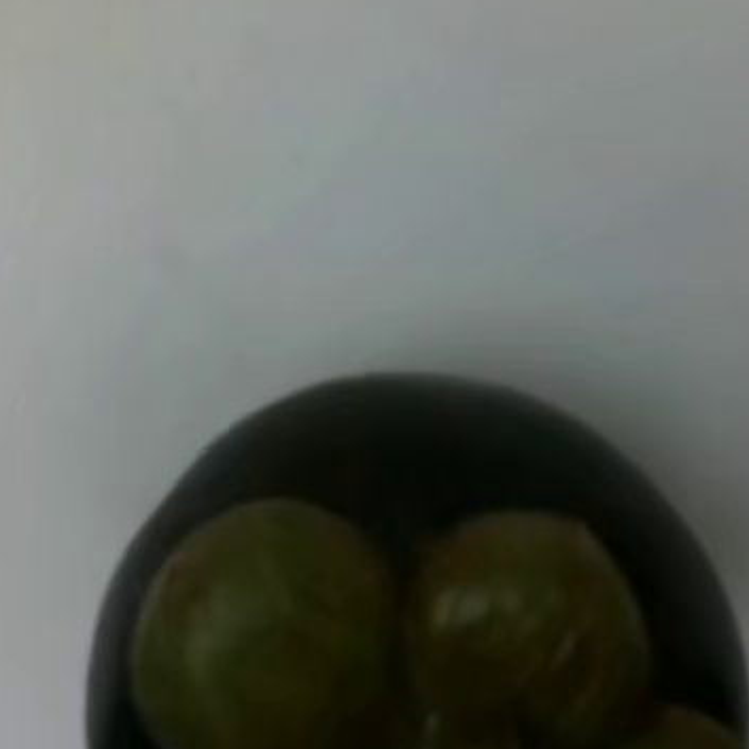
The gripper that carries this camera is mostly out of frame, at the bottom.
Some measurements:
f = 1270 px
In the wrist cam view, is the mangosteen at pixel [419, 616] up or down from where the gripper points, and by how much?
Up: 1.8 cm
